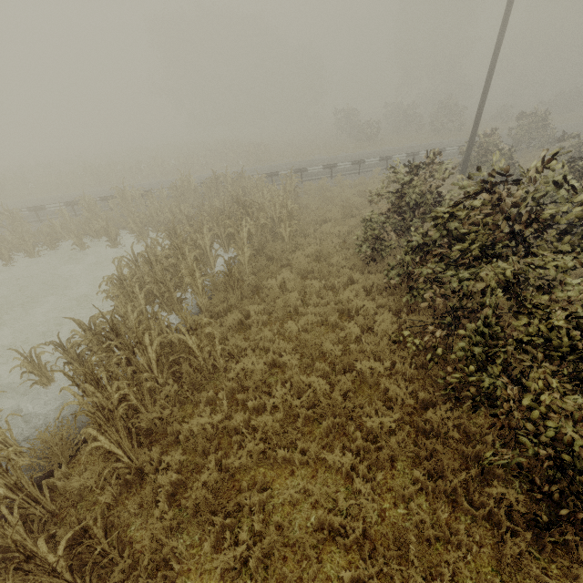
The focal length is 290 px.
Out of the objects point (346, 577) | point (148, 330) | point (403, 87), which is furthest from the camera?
point (403, 87)

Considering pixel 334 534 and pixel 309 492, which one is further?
pixel 309 492

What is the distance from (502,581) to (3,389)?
10405mm

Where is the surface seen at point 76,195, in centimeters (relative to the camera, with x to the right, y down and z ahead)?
(-1622, -724, 2195)

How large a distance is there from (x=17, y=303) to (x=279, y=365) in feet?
37.0

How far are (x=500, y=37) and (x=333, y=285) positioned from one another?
12.7m

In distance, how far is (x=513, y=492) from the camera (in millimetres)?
3766

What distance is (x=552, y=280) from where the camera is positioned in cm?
459

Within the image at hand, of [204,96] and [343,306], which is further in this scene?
[204,96]

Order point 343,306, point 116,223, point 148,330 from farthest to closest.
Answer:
point 116,223
point 343,306
point 148,330

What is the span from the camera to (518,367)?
11.9ft

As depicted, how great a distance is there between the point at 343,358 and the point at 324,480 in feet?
7.09

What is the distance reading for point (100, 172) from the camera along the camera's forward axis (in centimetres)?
2614

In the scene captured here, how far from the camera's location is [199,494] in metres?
3.90

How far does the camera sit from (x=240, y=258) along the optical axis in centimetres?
926

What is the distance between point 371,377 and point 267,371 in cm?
211

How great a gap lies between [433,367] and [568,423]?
2.81 meters

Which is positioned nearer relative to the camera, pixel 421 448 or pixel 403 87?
pixel 421 448

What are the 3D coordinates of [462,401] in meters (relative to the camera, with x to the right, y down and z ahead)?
(3.13, 2.01, 5.34)

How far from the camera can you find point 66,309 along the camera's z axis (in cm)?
1045

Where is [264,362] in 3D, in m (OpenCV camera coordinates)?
(-0.60, 1.59, 6.56)

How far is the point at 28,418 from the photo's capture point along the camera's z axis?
620 cm
